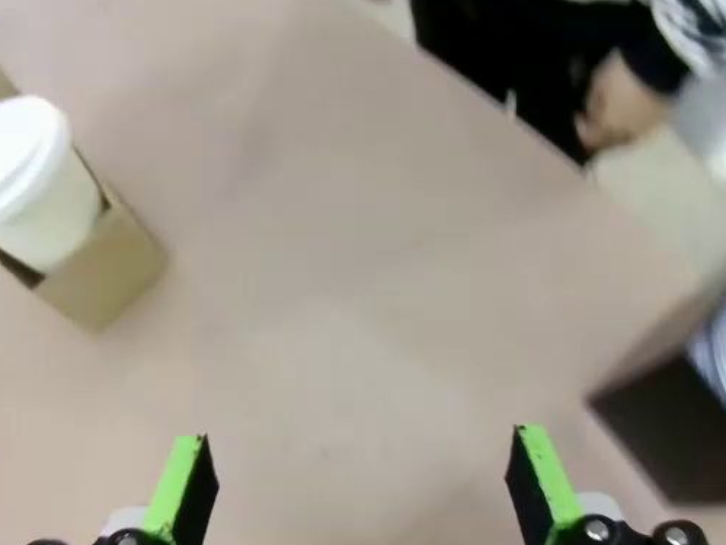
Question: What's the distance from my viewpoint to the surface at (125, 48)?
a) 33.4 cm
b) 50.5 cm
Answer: b

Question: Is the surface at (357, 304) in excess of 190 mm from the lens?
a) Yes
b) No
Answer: a

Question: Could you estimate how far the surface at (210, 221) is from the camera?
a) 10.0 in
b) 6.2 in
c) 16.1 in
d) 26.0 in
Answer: c

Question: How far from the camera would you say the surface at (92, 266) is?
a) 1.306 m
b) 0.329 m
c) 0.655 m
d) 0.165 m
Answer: b

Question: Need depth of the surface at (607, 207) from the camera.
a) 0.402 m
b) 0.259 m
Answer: a

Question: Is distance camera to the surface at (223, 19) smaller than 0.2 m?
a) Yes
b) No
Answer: b

